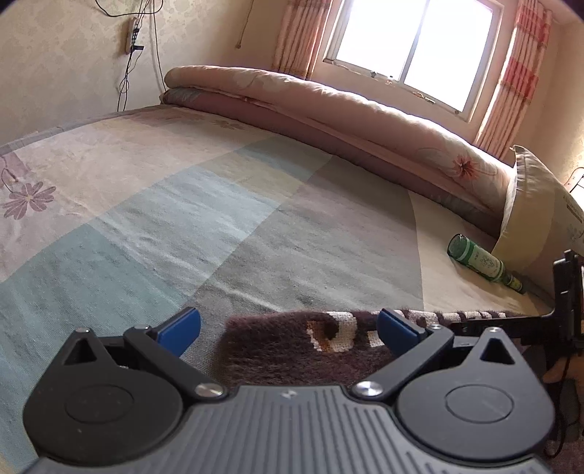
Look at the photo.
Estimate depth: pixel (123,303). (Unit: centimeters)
20.0 centimeters
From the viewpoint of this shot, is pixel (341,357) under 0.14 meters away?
No
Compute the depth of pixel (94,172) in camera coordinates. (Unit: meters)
0.351 meters
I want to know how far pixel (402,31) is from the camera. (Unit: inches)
68.1 inches
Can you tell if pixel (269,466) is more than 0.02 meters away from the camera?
Yes
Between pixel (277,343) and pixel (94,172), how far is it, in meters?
0.396 meters
